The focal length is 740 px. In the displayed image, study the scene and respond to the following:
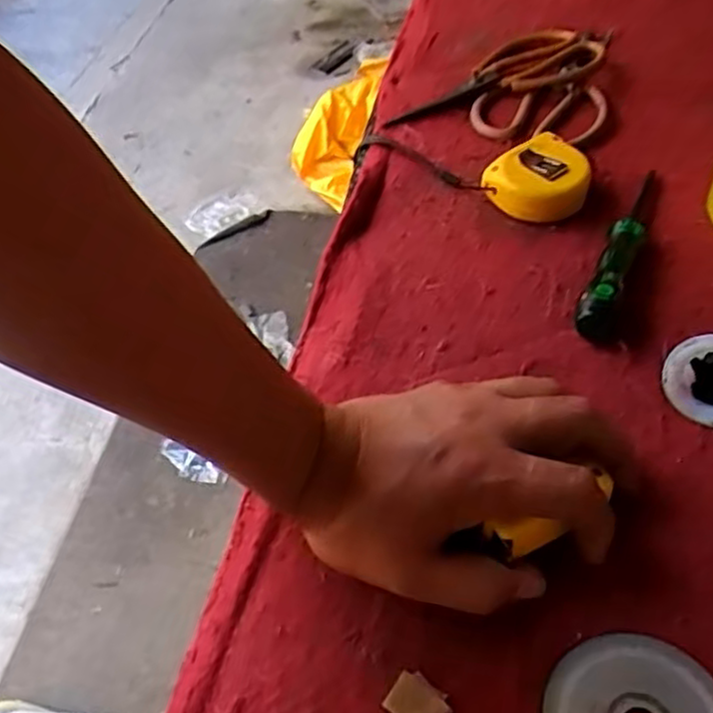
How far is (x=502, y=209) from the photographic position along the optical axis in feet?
1.80

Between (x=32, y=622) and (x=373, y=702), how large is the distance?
109.3 cm

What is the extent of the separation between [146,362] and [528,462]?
0.18m

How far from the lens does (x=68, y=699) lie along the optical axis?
113.5 centimetres

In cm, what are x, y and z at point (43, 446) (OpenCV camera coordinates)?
(-61.8, 17.8, 146.6)

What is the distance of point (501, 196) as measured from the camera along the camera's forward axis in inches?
21.59

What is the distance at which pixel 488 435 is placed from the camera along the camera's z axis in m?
0.35

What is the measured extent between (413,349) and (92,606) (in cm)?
100.3

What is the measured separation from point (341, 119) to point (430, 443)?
1.58m

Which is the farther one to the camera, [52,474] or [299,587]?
[52,474]

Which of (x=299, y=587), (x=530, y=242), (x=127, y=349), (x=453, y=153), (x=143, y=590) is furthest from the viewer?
(x=143, y=590)

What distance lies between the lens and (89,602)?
124.5 centimetres

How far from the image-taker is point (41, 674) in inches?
45.87

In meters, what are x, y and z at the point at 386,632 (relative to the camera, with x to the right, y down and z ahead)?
(0.014, 0.131, 0.351)

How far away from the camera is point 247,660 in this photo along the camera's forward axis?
0.35 m

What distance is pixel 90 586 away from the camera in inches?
49.72

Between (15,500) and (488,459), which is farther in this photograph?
(15,500)

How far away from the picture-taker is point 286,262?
179.0 centimetres

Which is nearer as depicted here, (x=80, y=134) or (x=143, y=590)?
(x=80, y=134)

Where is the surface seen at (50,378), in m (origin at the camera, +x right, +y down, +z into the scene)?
(-0.129, 0.009, 0.314)

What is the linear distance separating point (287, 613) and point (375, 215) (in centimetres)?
31.2

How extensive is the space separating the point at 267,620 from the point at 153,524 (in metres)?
1.02

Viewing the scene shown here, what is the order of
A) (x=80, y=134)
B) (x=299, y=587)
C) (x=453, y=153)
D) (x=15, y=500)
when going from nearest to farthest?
(x=80, y=134)
(x=299, y=587)
(x=453, y=153)
(x=15, y=500)
